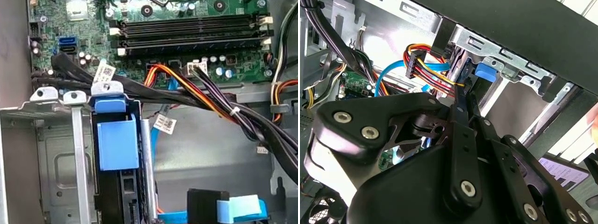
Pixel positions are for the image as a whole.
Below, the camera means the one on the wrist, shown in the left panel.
(1) What is the distance between the camera and the disk seen at (121, 203), in mm?
Solution: 164 millimetres.
(2) How far away does the spot at (99, 192) sit from the point where this was shot, in mm?
Solution: 163 millimetres from the camera.
(3) What's the length of the vector from the disk seen at (121, 203) to the drive cage seen at (81, 178), in mm?
Solution: The distance is about 26 millimetres.
(4) Does the drive cage seen at (81, 178) appear deeper in the image than the spot at (211, 19)? Return a boolean.
Solution: False
(5) Is the spot at (102, 87) farther from the camera than the spot at (187, 10)? Return a boolean.
Solution: False
